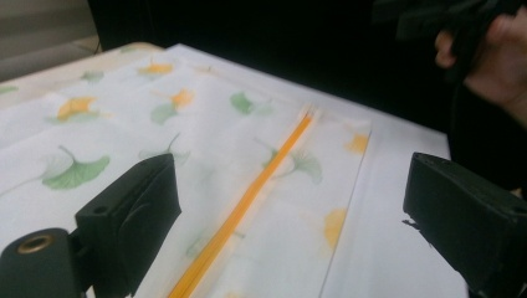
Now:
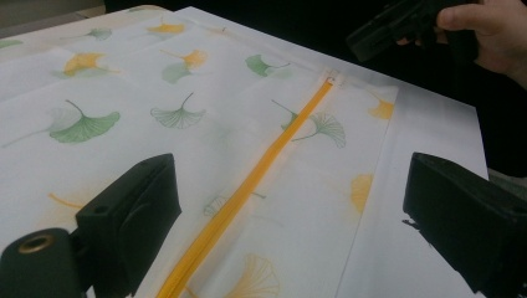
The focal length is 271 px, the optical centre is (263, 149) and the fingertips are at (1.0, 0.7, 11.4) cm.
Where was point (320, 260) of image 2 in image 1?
[295, 296]
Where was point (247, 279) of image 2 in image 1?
out of view
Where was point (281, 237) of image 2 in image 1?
[259, 276]
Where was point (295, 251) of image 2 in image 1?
[272, 288]
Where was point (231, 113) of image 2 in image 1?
[215, 153]
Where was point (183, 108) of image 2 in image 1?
[170, 150]
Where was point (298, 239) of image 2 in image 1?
[275, 276]
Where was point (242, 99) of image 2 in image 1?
[226, 138]
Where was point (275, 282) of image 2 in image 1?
out of view
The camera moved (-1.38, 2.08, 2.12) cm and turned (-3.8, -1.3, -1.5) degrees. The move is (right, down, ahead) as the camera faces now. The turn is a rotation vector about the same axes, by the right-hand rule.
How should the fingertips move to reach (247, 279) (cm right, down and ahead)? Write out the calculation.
Match in image 1: out of view, so can't triangulate
Estimated depth ≈ 16.6 cm
Right of the camera = (x − centre x) × depth ÷ focal length = (247 − 263) × 16.6 ÷ 271 = -1.0 cm
Down from the camera = (y − centre y) × depth ÷ focal length = (279 − 149) × 16.6 ÷ 271 = 8.0 cm
Offset = (right, down, depth) − fingertips = (-1.0, 8.0, 16.6) − (1.0, 0.7, 11.4) = (-2.0, 7.3, 5.2) cm
Would the fingertips close on that exact spot? no
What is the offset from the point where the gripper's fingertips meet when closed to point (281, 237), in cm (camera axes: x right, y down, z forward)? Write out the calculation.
Match in image 1: (259, 276)
Lens distortion: small
Without the rotation = (259, 276) rotated by (3.8, 1.3, 1.5) degrees = (262, 255)
Parallax in x = 262 − 281 = -19 px
Pixels from centre = 262 − 263 = -1 px
Depth = (focal length × move right − pixels from centre × move ahead) ÷ parallax = (271 × (-1.38) − (-1) × 2.12) ÷ (-19) = (-373.98 − (-2.12)) ÷ (-19) = -371.86 ÷ (-19) = 19.6 cm
Right of the camera = (x − centre x) × depth ÷ focal length = (281 − 263) × 19.6 ÷ 271 = 1.3 cm
Down from the camera = (y − centre y) × depth ÷ focal length = (237 − 149) × 19.6 ÷ 271 = 6.4 cm
Offset = (right, down, depth) − fingertips = (1.3, 6.4, 19.6) − (1.0, 0.7, 11.4) = (0.3, 5.7, 8.2) cm
Would the fingertips close on that exact spot? no
